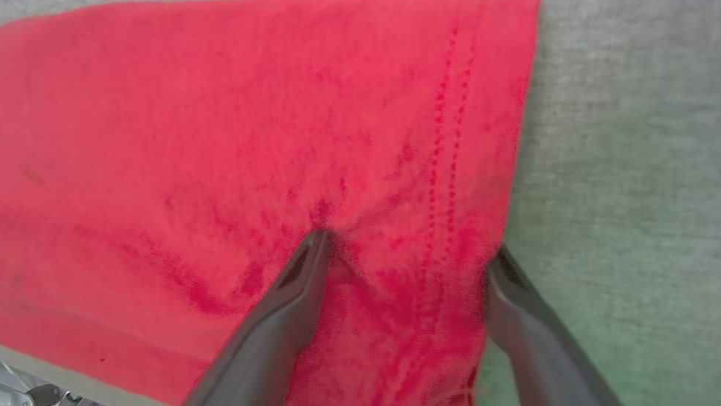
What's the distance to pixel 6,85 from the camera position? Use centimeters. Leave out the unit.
14.5
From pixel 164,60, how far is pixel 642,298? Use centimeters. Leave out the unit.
14.8
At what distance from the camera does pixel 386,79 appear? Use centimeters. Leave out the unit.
9.0
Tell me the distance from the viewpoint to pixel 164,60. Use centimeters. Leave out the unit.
11.6
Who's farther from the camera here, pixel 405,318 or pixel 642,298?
pixel 405,318
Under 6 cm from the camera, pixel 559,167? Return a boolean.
false
